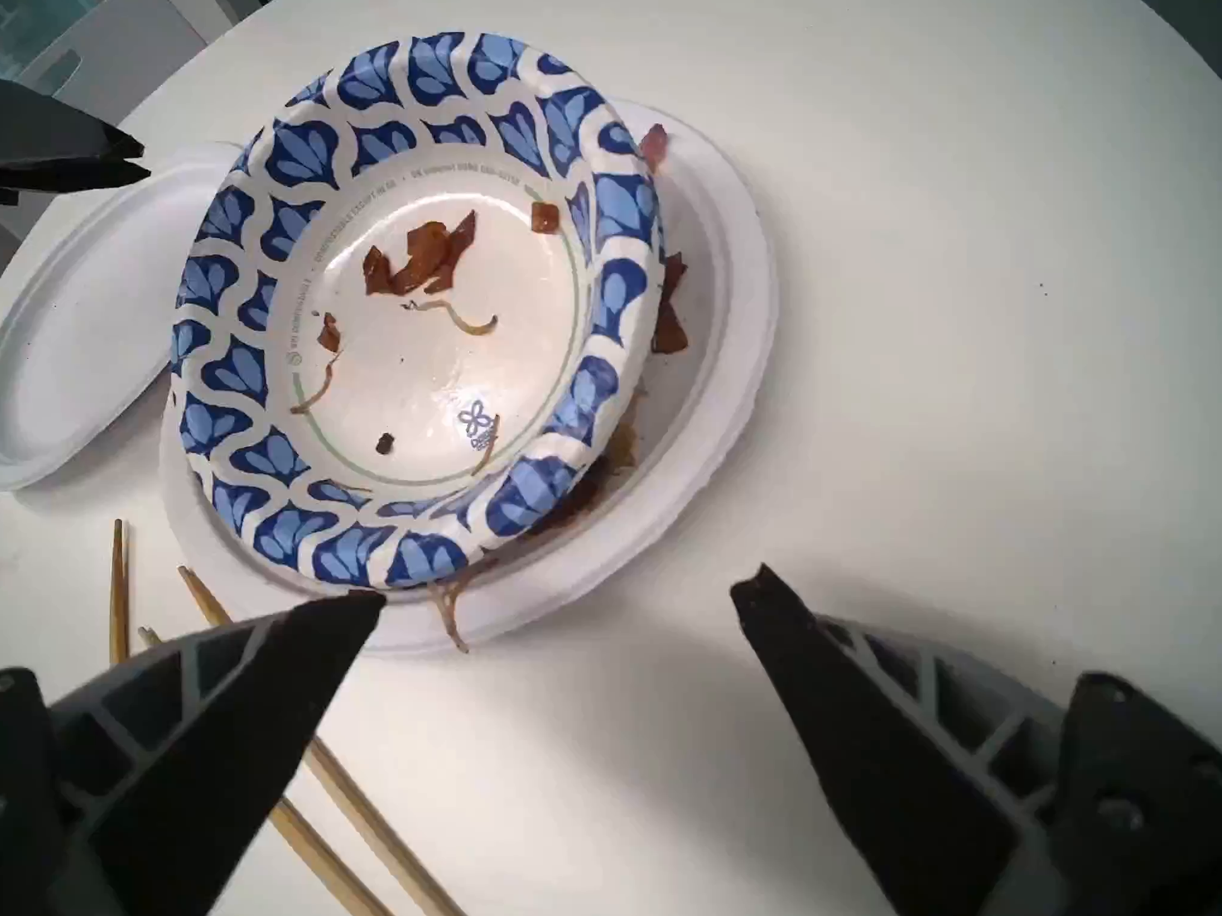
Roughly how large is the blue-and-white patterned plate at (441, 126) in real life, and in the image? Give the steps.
Actual size: about 17.1 cm
Edge pixels: (296, 571), (535, 50)
Apparent size = sqrt((535 - 296)^2 + (571 - 50)^2) = 573 px
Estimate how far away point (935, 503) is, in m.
0.162
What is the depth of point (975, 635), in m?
0.144
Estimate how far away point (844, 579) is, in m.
0.161
